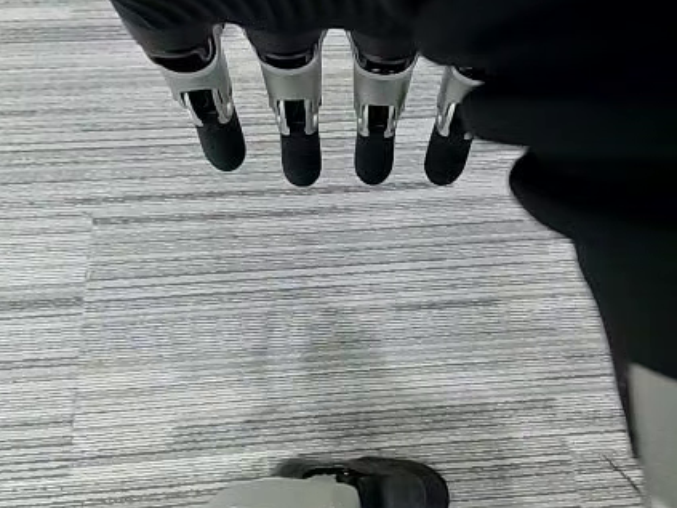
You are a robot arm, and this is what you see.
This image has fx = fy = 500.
- real distance the point at (351, 435) to the point at (135, 350): 25 centimetres
- the point at (479, 399) observed depth: 53 centimetres
- distant one of the point at (432, 5), the point at (402, 449): the point at (402, 449)
